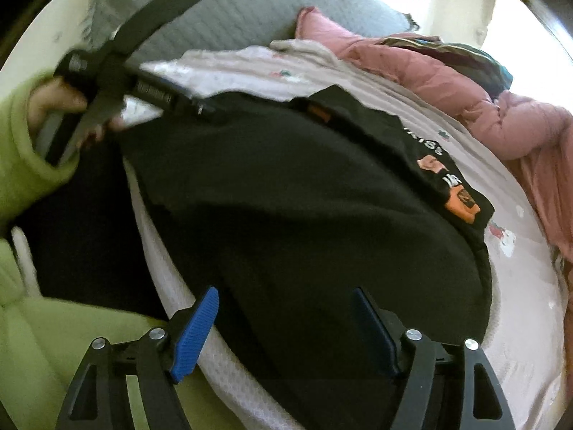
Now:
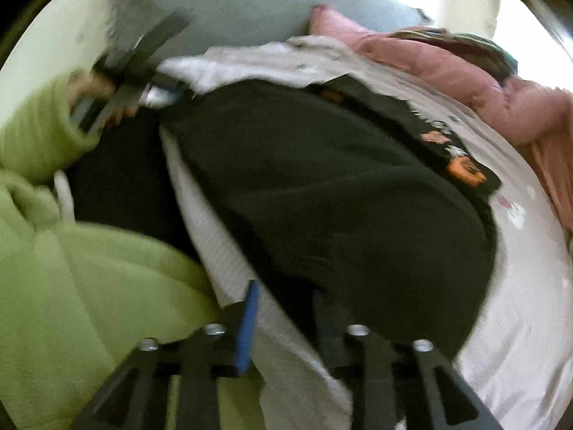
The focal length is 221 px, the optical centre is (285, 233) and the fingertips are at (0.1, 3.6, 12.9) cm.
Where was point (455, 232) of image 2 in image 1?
[452, 290]
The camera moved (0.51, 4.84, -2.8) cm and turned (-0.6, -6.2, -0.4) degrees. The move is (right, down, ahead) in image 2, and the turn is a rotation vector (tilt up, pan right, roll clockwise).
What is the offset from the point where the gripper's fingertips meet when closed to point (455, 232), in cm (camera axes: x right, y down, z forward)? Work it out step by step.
Same point in image 1: (452, 290)
Lens distortion: too large to triangulate
Depth ≈ 16.1 cm
Right of the camera ≈ 15.8 cm
Down from the camera ≈ -0.1 cm
From the fingertips = (right, down, depth) - fingertips = (15.8, -0.1, 16.1) - (0.1, 3.6, 12.9) = (15.7, -3.7, 3.2) cm
If I closed now, would that point be between the fingertips? no
